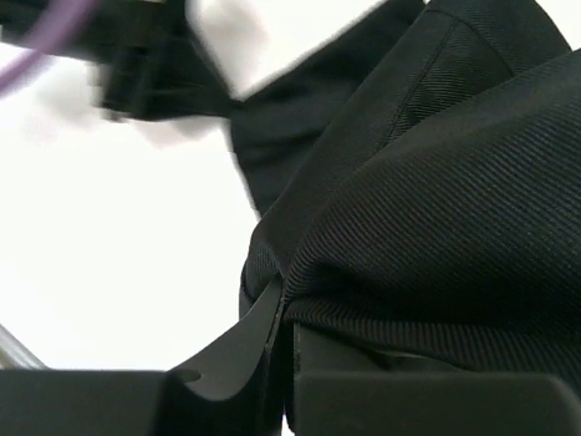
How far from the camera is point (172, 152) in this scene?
1.293ft

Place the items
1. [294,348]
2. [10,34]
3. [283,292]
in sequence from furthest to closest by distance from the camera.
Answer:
1. [10,34]
2. [283,292]
3. [294,348]

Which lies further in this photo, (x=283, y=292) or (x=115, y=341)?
(x=115, y=341)

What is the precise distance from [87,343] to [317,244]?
14.72 inches

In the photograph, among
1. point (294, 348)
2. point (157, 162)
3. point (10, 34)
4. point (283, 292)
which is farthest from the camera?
point (157, 162)

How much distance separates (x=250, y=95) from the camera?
1.198 ft

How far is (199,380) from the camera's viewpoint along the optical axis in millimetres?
72

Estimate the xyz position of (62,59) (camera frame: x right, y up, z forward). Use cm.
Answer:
(-18.9, 13.2, 41.4)

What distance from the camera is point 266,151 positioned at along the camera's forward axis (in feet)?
1.187

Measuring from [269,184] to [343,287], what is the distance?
252 millimetres

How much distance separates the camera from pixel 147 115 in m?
0.321

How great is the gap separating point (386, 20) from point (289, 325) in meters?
0.288

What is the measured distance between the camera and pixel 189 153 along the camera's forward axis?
0.390 metres

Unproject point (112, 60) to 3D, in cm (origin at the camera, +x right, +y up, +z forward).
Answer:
(-9.9, 8.8, 27.8)

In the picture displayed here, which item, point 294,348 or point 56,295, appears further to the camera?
point 56,295

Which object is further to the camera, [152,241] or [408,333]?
[152,241]

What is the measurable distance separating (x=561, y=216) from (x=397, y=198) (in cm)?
3.5

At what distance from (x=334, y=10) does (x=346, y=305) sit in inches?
11.59

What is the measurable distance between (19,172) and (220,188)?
18.9cm

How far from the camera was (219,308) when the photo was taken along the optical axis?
15.46 inches

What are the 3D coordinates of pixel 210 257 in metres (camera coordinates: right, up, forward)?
(-0.063, -0.031, 0.392)

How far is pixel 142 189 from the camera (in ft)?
1.323

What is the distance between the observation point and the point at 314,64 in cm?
34.9
